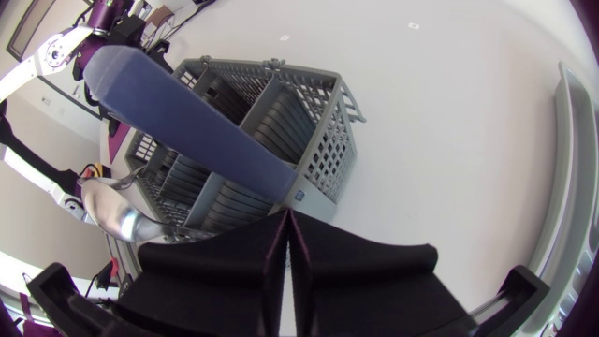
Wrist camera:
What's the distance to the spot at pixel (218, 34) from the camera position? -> About 50.5 centimetres.
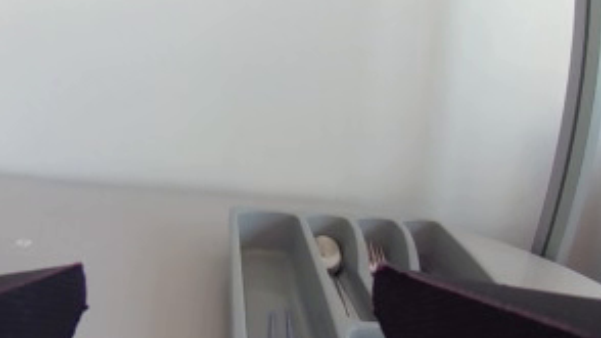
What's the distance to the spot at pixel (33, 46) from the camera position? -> About 69.3 centimetres.
